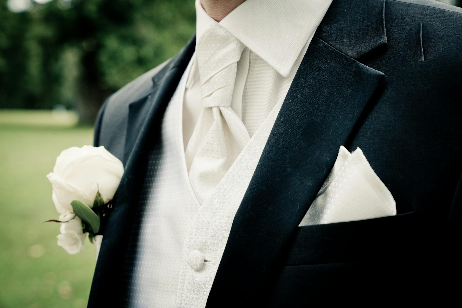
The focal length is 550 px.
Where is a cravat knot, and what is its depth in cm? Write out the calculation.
Pixel: (218, 65)
Edge pixels: (216, 105), (219, 24)
Apparent size = √((219 - 216)² + (105 - 24)²) = 81 px
Physical size ≈ 7.5 cm
Distance = focal length · physical size / apparent size = 550 · 7.5 / 81 = 50.9 cm
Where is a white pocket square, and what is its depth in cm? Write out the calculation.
Pixel: (350, 192)
Edge pixels: (299, 225), (379, 179)
Apparent size = √((379 - 299)² + (225 - 179)²) = 92 px
Physical size ≈ 6.8 cm
Distance = focal length · physical size / apparent size = 550 · 6.8 / 92 = 40.7 cm
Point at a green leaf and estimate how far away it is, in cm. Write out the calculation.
Pixel: (86, 215)
Edge pixels: (73, 200), (99, 230)
Apparent size = √((99 - 73)² + (230 - 200)²) = 40 px
Physical size ≈ 3.6 cm
Distance = focal length · physical size / apparent size = 550 · 3.6 / 40 = 49.5 cm
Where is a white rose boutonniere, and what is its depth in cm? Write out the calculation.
Pixel: (83, 193)
Edge pixels: (72, 253), (92, 146)
Apparent size = √((92 - 72)² + (253 - 146)²) = 109 px
Physical size ≈ 10.2 cm
Distance = focal length · physical size / apparent size = 550 · 10.2 / 109 = 51.5 cm
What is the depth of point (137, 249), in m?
0.52
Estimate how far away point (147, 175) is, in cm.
53.7
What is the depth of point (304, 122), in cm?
44.2
